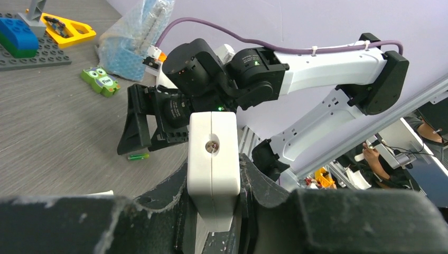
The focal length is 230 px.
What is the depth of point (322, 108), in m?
0.47
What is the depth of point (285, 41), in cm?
72.9
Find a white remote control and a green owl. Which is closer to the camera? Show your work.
White remote control: pixel (213, 159), depth ~ 8.5 cm
Green owl: pixel (100, 81), depth ~ 48.0 cm
Compare the depths: 8.5 < 48.0
Closer: white remote control
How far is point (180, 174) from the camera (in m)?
0.10
